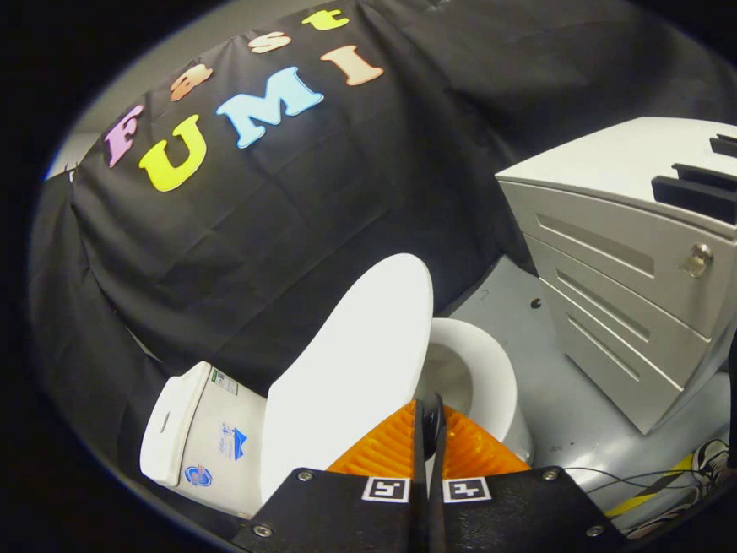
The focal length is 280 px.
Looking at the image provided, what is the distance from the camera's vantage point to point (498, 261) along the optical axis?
1157 millimetres

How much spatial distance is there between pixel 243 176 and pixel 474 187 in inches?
35.78

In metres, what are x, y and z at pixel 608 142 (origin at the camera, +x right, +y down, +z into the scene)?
(0.351, -0.259, 0.259)

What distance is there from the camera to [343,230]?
991 millimetres

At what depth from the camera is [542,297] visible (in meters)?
0.80

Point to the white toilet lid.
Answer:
(351, 371)

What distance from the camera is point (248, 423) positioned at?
400 mm

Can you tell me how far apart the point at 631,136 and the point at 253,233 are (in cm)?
108.4

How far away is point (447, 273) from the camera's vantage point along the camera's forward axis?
112.1 centimetres

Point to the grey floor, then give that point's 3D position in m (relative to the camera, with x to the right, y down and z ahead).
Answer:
[587,422], at (0.450, 0.367, 0.372)

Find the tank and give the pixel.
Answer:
[199,435]

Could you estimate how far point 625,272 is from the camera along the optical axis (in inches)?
7.25

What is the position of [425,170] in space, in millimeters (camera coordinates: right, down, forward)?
(201, -483, 1000)

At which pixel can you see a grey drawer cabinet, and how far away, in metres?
[647,253], 0.141 metres

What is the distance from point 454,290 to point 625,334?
921 mm

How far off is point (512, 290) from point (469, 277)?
0.823ft

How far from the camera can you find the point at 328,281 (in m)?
1.02

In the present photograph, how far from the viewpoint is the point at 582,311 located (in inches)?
13.19

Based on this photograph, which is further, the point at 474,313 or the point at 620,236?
the point at 474,313

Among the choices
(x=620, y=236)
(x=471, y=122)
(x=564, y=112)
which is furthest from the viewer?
(x=471, y=122)

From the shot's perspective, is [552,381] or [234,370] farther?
[234,370]
